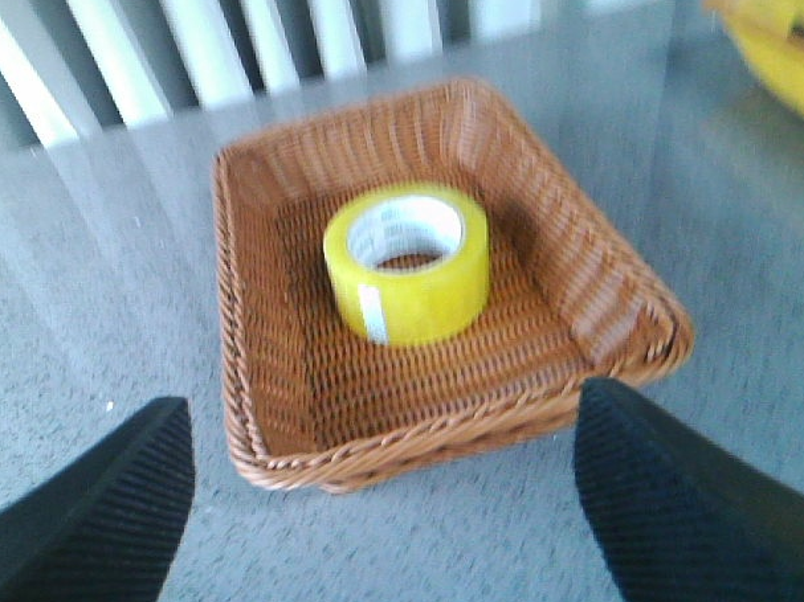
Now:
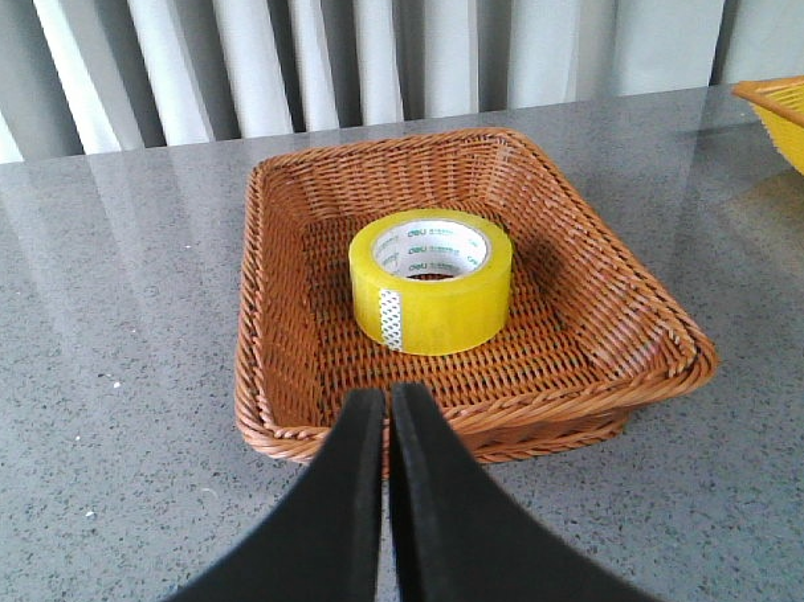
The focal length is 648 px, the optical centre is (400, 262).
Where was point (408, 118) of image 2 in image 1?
[370, 59]
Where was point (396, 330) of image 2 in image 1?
[379, 325]
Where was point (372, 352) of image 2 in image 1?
[359, 346]
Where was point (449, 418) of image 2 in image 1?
[437, 430]
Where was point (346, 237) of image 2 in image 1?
[320, 220]
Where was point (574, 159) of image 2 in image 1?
[544, 94]
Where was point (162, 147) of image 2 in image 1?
[120, 129]
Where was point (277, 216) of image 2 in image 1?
[247, 207]
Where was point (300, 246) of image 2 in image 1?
[275, 236]
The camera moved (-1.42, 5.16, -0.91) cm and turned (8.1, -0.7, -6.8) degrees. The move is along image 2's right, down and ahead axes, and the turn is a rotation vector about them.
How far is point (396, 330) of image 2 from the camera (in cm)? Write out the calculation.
Same point in image 1: (379, 325)
Lens distortion: small
Without the rotation = (379, 325) rotated by (-8.1, 0.7, 6.8) degrees = (374, 417)
Shift in y = 417 - 330 = 87 px
Pixels from centre = 417 - 262 = 155 px
Depth = (focal length * move down - pixels from centre * move ahead) / shift = (648 * 5.16 - 155 * (-0.91)) / 87 = (3343.68 - (-141.05)) / 87 = 3484.73 / 87 = 40.1 cm
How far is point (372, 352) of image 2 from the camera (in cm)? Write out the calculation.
Same point in image 1: (359, 346)
Lens distortion: small
Without the rotation = (359, 346) rotated by (-8.1, 0.7, 6.8) degrees = (350, 436)
Shift in y = 436 - 352 = 84 px
Pixels from centre = 436 - 262 = 174 px
Depth = (focal length * move down - pixels from centre * move ahead) / shift = (648 * 5.16 - 174 * (-0.91)) / 84 = (3343.68 - (-158.34)) / 84 = 3502.02 / 84 = 41.7 cm
